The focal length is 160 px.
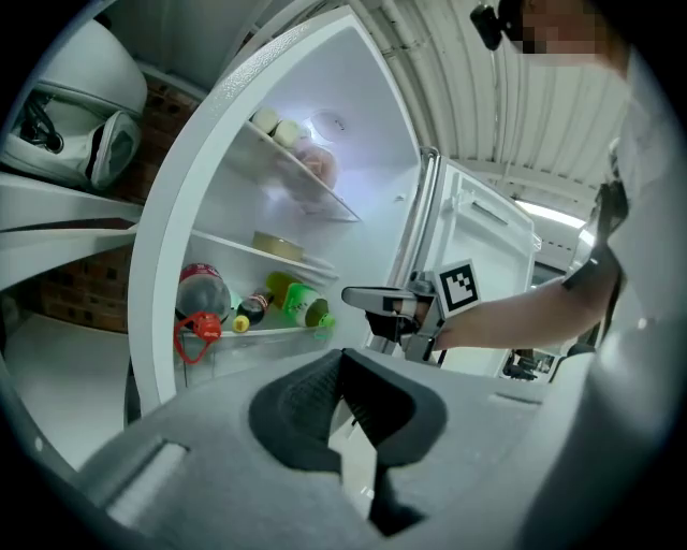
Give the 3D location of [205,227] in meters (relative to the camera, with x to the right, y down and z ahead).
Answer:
(-0.407, -0.136, 0.384)

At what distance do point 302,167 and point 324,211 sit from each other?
0.261 metres

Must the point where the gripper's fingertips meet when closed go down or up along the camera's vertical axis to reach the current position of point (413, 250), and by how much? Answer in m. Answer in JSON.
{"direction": "up", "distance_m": 0.112}

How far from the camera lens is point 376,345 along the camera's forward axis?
41.1 cm

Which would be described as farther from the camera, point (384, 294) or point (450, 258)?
point (450, 258)

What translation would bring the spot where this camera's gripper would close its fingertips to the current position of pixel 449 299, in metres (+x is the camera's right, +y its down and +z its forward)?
(0.124, -0.021, 0.071)

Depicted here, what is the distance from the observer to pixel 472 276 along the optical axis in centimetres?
18.2

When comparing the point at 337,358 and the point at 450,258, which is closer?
the point at 337,358

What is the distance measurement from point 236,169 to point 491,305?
2.164 feet

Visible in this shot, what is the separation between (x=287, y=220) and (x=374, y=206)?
1.081ft

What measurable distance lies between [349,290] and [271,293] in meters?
0.346

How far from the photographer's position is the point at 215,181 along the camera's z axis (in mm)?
358

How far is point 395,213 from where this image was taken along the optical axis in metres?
0.450

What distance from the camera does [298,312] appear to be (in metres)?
0.431

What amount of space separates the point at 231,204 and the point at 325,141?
35.8cm

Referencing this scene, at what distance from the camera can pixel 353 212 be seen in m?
0.482

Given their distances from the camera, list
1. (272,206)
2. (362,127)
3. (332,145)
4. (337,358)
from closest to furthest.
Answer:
(337,358) < (362,127) < (332,145) < (272,206)

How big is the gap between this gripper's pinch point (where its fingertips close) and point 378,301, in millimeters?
110

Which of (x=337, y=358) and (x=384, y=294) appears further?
(x=384, y=294)

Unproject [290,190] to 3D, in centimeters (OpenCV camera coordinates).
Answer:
(-16.3, -25.4, 45.3)

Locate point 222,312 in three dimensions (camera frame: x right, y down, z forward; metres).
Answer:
(-0.204, 0.066, 0.233)

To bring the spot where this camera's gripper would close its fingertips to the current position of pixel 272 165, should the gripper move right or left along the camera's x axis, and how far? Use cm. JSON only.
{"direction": "left", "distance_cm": 17.5}

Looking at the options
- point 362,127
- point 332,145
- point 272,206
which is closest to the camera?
point 362,127

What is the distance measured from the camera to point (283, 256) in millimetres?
398

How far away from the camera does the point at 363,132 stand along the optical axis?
370 mm

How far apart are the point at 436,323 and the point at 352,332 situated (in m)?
0.310

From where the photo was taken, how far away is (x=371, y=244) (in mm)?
475
